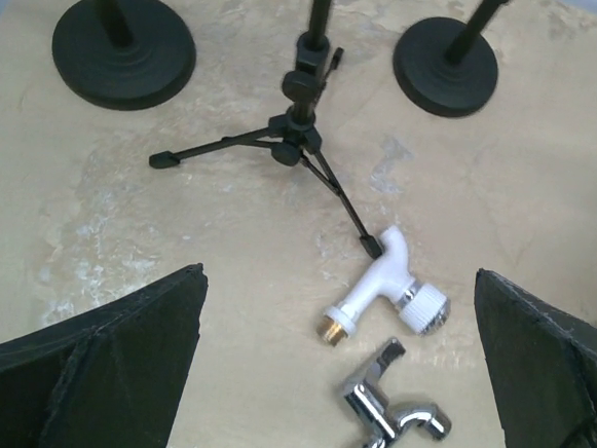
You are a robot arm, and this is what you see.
Q1. Does the disc stand at <122, 42> lie within pixel columns width / 2 to width?
[1] no
[2] yes
A1. 1

Q2. Moving sideways at a steady speed, the disc stand at <122, 42> would exit the picture slowest by heading which way, right or left?
[1] left
[2] right
A2. 2

